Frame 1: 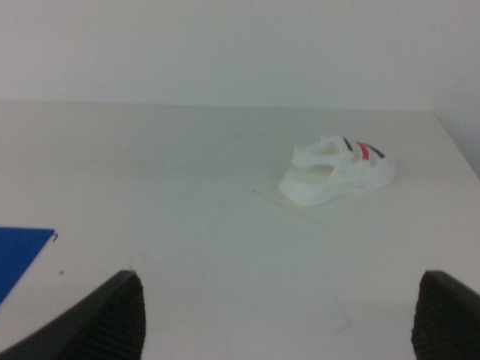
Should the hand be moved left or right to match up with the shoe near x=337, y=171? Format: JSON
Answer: {"result": "right"}
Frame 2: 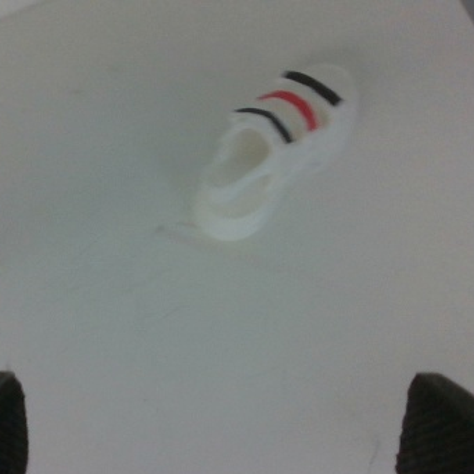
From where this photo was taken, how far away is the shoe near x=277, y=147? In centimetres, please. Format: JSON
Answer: {"result_cm": 34.7}
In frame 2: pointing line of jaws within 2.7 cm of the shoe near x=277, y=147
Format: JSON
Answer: {"result": false}
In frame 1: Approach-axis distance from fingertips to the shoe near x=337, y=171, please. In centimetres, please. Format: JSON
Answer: {"result_cm": 30.8}
